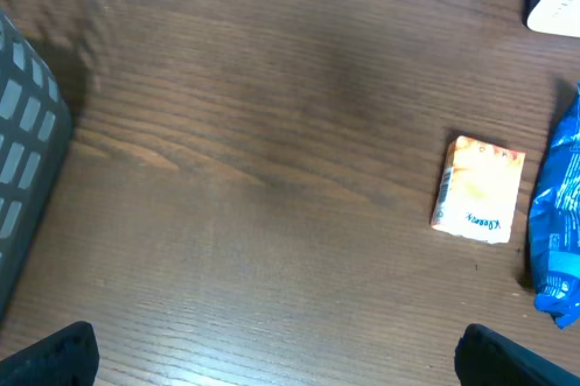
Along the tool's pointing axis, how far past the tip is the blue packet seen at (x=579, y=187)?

About 20.9 cm

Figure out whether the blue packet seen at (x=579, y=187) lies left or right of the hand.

Right

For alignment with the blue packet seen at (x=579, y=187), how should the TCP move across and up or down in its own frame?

Right: 24.4 cm; down: 4.3 cm

